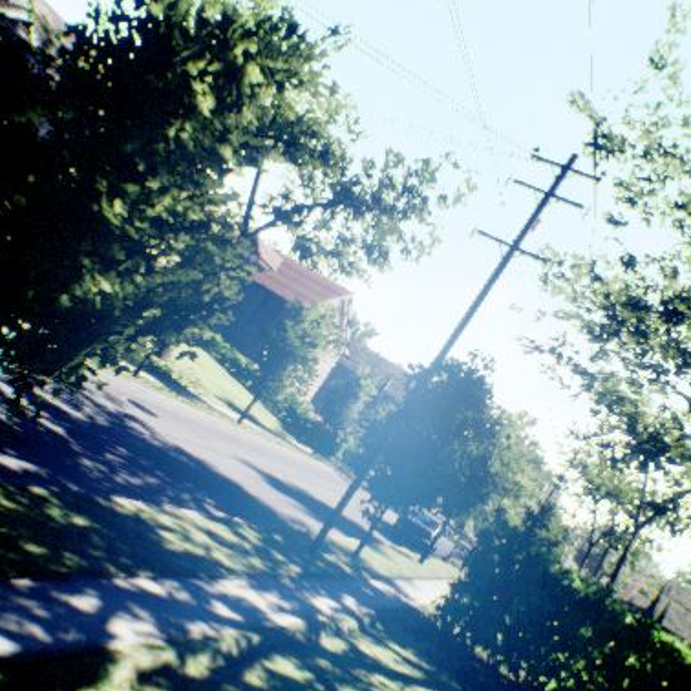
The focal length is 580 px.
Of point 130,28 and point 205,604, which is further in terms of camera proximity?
point 205,604

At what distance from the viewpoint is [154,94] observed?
5.71 m

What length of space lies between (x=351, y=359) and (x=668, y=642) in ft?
226

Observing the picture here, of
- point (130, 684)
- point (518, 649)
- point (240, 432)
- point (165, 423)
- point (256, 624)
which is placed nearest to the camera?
point (130, 684)

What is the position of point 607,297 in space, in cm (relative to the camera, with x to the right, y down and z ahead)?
(617, -112, 1320)

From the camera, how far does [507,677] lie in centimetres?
1371

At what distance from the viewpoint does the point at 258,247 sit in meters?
53.3

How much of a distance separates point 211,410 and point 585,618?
18.2 m

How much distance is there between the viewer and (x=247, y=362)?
147 feet

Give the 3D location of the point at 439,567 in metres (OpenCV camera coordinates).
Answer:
(4.05, 9.47, 24.10)

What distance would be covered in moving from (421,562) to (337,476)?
12700 mm

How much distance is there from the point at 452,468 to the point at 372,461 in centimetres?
288

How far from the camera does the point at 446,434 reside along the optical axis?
16.2 m

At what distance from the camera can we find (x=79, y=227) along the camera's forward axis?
650 centimetres

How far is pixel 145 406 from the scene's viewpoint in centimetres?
1872

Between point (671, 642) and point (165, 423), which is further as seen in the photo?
point (165, 423)

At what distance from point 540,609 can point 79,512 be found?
10.3 metres

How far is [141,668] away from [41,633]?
3.39 ft

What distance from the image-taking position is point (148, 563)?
8.10 metres

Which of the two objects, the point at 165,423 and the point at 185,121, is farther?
the point at 165,423

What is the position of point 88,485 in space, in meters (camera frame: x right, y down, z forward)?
(-4.12, 2.30, 9.88)

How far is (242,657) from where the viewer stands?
24.1 ft

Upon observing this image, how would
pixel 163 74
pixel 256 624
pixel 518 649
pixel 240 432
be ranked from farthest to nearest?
1. pixel 240 432
2. pixel 518 649
3. pixel 256 624
4. pixel 163 74
